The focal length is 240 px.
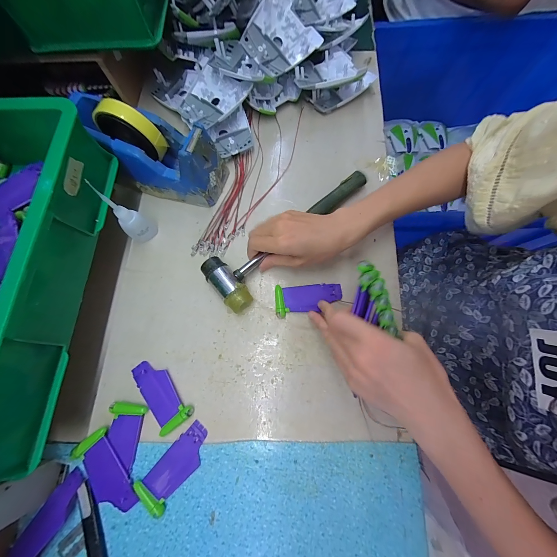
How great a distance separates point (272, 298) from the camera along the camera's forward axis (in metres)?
0.331

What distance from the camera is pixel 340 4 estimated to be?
0.376m

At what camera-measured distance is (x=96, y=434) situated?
0.921 ft

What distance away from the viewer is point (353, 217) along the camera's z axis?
29.2 cm

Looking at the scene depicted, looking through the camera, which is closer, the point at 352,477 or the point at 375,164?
the point at 352,477

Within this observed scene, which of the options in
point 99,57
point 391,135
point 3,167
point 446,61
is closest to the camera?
point 3,167

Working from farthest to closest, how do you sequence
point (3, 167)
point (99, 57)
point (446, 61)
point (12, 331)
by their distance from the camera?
point (446, 61) > point (99, 57) > point (3, 167) > point (12, 331)

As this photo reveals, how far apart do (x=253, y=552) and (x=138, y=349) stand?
257mm

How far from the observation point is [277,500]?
0.869 ft

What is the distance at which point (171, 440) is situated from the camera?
28.2cm

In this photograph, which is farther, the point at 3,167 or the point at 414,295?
the point at 414,295

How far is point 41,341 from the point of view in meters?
0.226

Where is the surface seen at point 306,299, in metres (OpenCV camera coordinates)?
(0.038, 0.028, 0.322)

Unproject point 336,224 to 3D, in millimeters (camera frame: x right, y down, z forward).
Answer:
(70, -66, 291)

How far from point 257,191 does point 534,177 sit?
0.322 m

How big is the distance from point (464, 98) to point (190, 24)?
0.720 meters

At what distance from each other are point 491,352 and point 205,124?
1.665 feet

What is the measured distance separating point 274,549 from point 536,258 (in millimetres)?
398

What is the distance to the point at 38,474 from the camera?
256mm

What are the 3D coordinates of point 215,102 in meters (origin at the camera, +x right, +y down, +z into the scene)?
(-0.103, -0.287, 0.393)

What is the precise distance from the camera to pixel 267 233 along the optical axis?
29.5 centimetres

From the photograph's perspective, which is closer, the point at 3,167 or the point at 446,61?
the point at 3,167

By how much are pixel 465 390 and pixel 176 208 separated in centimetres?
50.0
